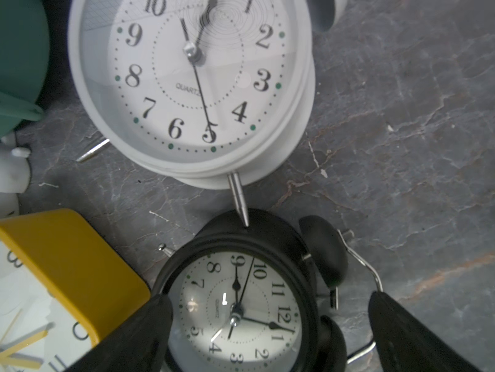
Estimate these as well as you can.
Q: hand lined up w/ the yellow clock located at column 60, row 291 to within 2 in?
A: No
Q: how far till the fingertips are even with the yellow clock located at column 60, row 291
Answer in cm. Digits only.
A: 0.9
